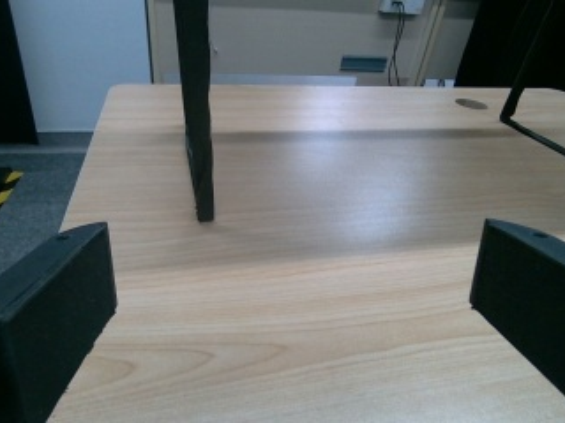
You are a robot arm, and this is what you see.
I'm trying to figure out if point (71,362) or point (509,212) is closer to the camera. Which? Answer: point (71,362)
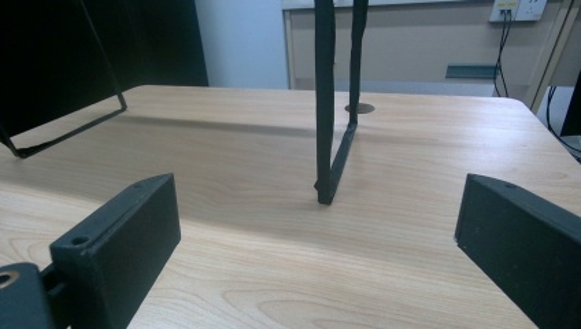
I'm trying to figure out if point (232,52) or point (118,104) is closer to the camera. Which? Answer: point (118,104)
